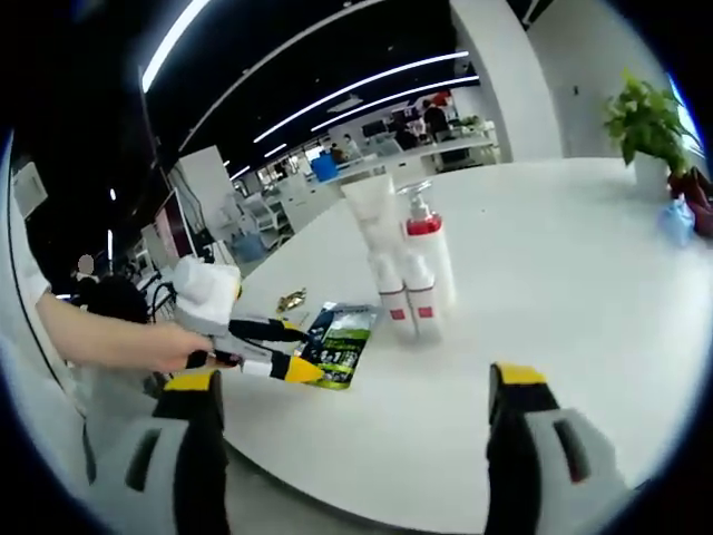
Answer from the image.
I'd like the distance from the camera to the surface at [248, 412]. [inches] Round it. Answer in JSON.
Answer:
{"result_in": 9}
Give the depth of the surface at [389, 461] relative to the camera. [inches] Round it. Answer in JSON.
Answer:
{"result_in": 6}
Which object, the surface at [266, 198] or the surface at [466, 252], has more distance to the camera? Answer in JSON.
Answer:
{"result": "surface at [266, 198]"}
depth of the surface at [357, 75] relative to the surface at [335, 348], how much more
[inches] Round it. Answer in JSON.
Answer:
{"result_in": 124}
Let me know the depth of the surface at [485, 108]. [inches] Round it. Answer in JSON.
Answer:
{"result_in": 166}
